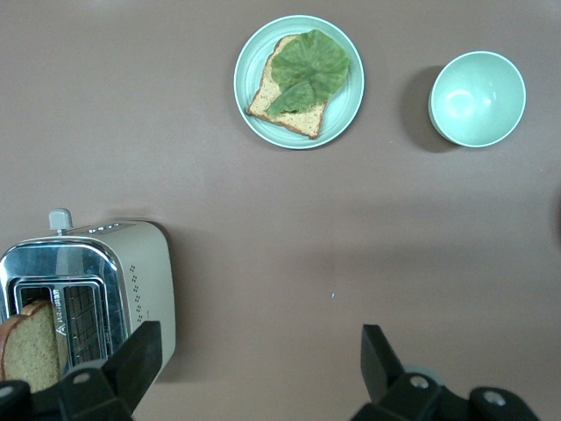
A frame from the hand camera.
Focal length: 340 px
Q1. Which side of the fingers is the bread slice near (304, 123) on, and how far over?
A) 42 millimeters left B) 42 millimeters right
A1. B

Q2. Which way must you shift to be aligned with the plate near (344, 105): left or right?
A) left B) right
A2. B

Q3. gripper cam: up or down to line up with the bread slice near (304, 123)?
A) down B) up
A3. B

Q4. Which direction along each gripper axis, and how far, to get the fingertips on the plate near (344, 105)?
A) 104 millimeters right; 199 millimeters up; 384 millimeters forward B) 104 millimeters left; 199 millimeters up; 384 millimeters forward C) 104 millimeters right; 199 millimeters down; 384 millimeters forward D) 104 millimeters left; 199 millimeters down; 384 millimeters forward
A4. A

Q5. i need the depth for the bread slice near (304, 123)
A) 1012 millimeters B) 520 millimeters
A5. B

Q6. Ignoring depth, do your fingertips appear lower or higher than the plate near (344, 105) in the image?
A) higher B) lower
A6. B

